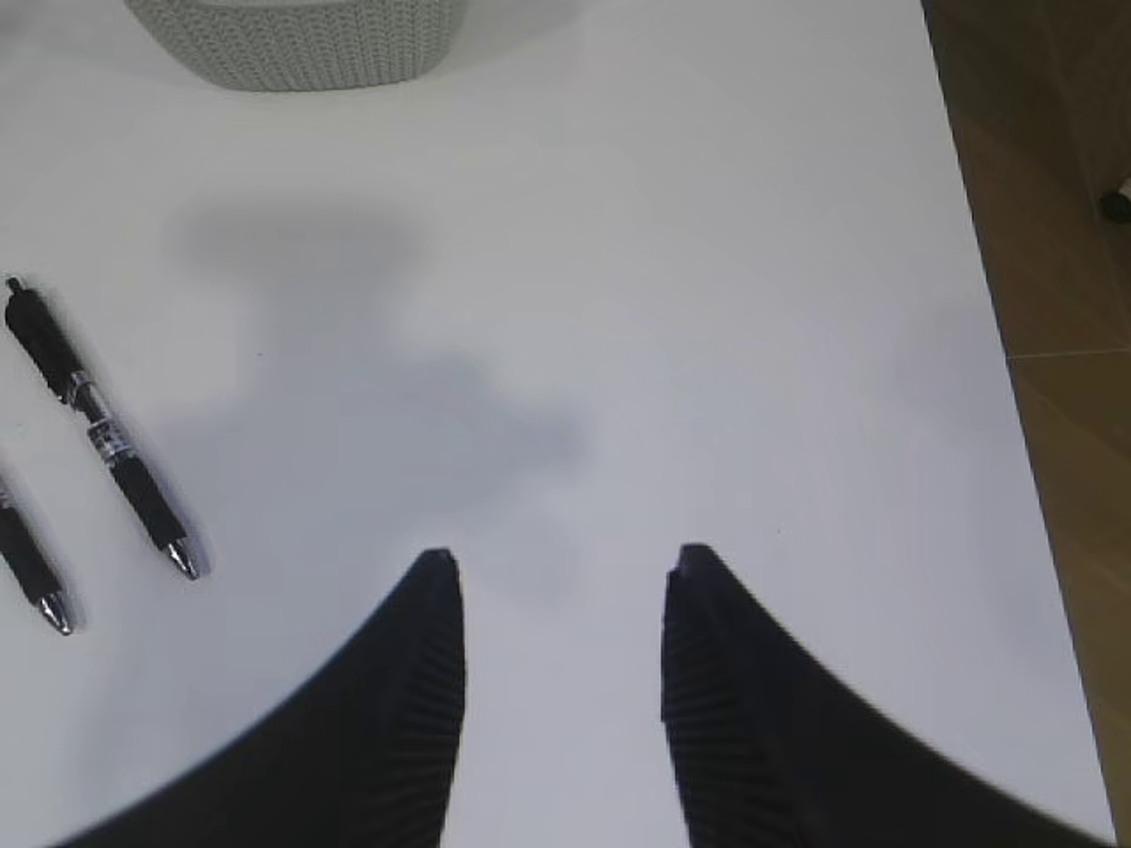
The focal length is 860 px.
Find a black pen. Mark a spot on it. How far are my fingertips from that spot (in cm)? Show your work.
Where the fingertips would meet: pixel (560, 572), depth ≈ 12.1 cm
Black pen: pixel (29, 318), depth ≈ 35.2 cm
Ahead = object depth − fingertip depth = 35.2 − 12.1 = 23.1 cm
Right of the fingertips ≈ -21.6 cm
Down from the fingertips ≈ -5.4 cm
Straight-line distance = √(ahead² + right² + down²) = √(23.1² + (-21.6)² + (-5.4)²) = 32.1 cm
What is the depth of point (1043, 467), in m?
1.141
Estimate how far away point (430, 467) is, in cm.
36.1
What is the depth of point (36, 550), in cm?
33.3
